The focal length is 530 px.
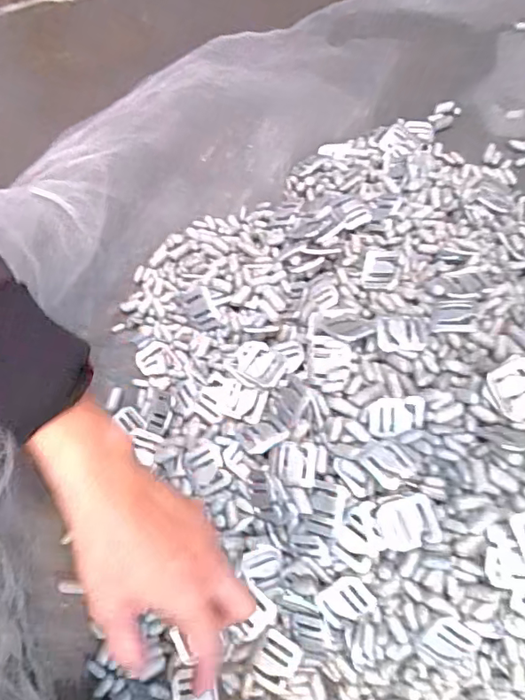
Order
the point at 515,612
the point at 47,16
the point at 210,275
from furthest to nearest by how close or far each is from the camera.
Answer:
the point at 47,16 > the point at 210,275 > the point at 515,612

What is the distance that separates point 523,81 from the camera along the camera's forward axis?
563mm

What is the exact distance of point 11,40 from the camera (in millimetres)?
593

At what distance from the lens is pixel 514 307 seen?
1.235 feet

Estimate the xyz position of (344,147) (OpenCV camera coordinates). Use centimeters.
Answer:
(8.1, -20.1, 52.6)

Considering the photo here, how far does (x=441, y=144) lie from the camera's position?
21.08 inches

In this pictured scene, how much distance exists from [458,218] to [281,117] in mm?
205

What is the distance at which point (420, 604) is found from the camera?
1.132 ft

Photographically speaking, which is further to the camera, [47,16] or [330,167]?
[47,16]

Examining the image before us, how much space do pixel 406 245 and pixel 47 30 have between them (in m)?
0.483

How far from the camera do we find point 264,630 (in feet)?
1.229

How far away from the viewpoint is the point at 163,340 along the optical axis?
1.513 ft

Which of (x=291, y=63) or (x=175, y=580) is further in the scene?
(x=291, y=63)

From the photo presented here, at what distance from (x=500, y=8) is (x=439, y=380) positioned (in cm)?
49.5

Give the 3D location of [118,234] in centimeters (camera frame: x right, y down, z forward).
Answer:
(-12.2, -9.8, 45.0)

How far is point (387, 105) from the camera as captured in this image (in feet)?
1.794

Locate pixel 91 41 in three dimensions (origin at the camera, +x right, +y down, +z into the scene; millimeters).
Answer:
(-195, -353, 605)

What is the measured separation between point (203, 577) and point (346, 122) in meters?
0.451

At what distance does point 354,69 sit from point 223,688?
584mm

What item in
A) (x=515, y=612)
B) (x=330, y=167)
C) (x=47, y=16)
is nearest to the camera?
(x=515, y=612)

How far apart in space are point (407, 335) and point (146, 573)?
224 millimetres

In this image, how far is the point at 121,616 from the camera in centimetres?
28.5
